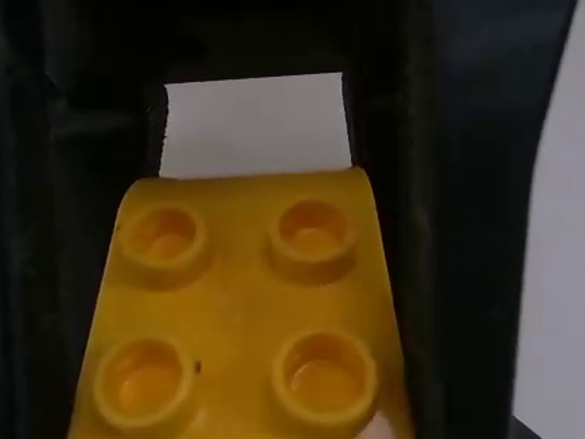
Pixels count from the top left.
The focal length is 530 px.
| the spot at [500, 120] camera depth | 1.6in |
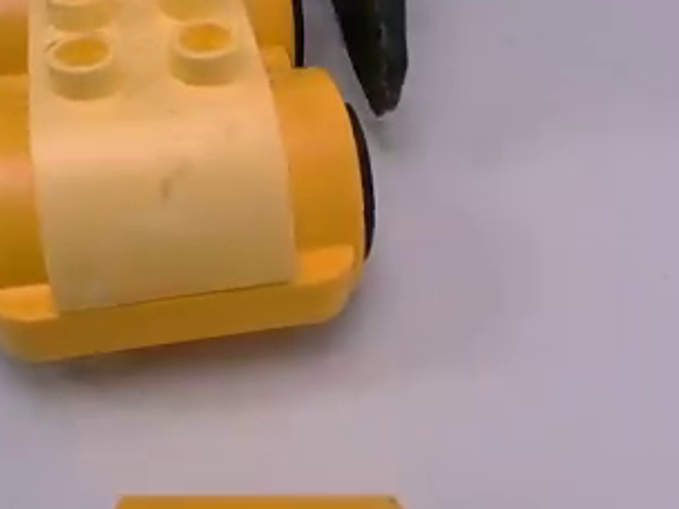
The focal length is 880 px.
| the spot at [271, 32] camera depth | 5.9in |
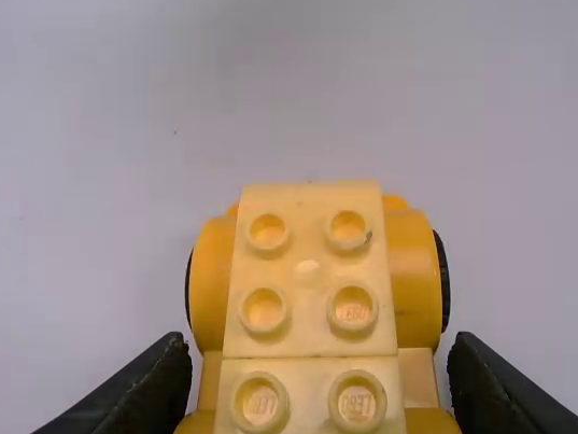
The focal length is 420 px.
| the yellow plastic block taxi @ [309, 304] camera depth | 3.0in |
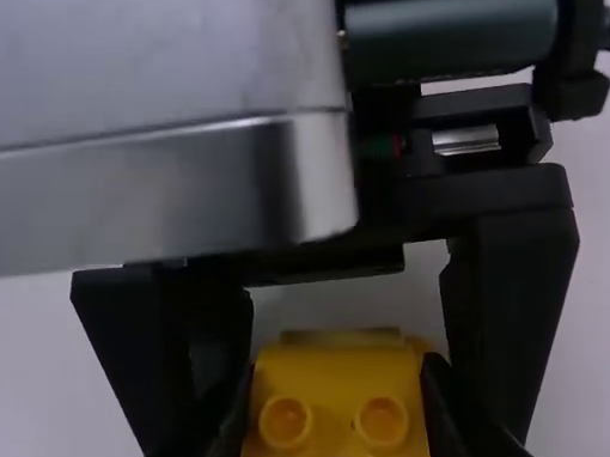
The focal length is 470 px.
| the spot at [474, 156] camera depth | 3.9in |
